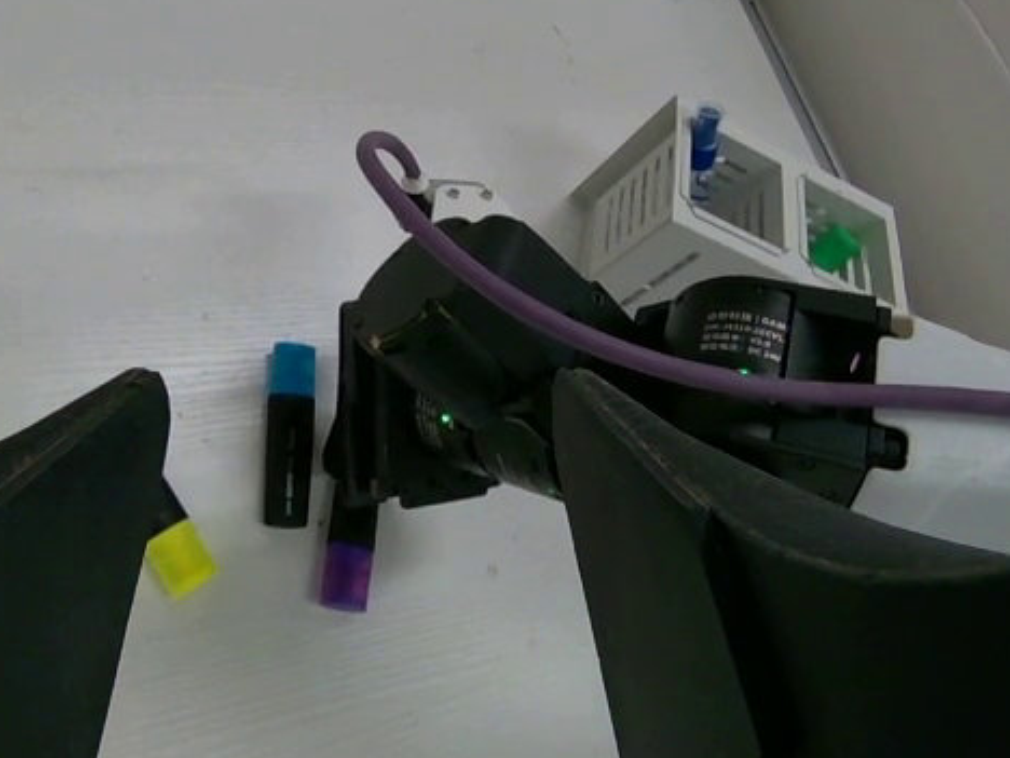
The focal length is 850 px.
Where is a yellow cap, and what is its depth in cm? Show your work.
Location: (180, 560)
Endpoints: (164, 532), (197, 588)
Apparent span = √((197 − 164)² + (588 − 532)²) = 65 px
Real span ≈ 3.2 cm
Depth = focal length × real span ÷ apparent span = 850 × 3.2 ÷ 65 = 41.8 cm
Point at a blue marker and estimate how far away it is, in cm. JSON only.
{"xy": [708, 117], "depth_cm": 52.6}
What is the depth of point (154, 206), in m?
0.510
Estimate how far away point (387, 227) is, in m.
0.570
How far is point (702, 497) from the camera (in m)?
0.087
